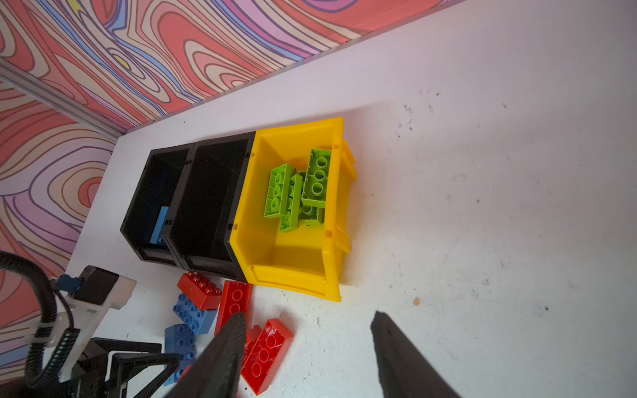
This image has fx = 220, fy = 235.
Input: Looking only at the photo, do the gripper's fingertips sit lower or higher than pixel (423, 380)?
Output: Higher.
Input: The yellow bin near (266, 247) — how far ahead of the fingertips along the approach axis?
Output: 0.172 m.
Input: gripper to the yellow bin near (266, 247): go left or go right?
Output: Left.
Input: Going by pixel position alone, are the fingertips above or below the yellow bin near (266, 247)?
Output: Below.
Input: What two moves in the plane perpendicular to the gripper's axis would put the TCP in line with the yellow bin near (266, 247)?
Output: 0.059 m to the left, then 0.096 m down.
